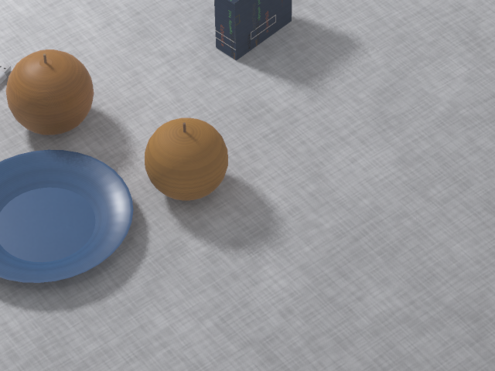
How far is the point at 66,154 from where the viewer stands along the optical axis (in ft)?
4.680

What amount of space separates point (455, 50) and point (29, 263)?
486mm

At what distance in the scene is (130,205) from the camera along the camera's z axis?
1381mm

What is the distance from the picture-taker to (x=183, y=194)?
137.5 centimetres

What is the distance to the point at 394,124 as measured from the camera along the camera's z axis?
4.829 feet

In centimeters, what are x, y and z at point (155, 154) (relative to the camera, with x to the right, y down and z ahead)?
(-8.1, -2.8, 136.9)

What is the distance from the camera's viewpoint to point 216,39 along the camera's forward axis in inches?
60.61

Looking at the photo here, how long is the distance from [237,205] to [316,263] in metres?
0.099

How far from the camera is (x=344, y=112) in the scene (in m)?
1.484

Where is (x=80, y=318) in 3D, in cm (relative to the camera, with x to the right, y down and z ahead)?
(-14.2, 11.3, 131.8)

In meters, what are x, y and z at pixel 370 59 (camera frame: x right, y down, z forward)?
(0.123, -0.126, 1.536)

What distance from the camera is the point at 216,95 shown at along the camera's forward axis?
1503 mm

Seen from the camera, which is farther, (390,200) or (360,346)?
(390,200)

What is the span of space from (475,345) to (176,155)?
307 millimetres

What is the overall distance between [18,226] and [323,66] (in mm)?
352

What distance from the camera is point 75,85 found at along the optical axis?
1424 millimetres

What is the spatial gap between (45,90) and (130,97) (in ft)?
0.374

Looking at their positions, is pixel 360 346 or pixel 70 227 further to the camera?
pixel 70 227

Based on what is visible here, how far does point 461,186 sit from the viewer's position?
1416 mm

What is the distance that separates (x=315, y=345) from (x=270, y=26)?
1.284 ft
